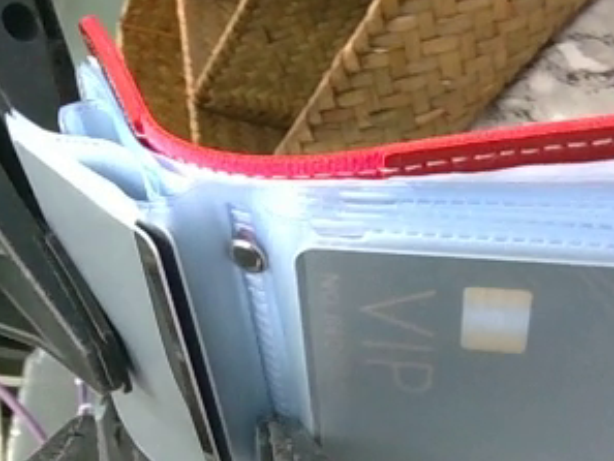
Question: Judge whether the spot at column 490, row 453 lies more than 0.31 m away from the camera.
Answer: no

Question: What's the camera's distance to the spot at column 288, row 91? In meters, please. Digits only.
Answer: 0.380

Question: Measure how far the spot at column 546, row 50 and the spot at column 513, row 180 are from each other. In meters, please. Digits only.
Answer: 0.179

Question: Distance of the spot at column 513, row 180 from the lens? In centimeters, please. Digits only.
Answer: 10.7

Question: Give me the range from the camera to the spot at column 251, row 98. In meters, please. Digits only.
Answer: 0.379

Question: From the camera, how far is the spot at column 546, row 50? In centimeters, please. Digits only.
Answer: 27.2

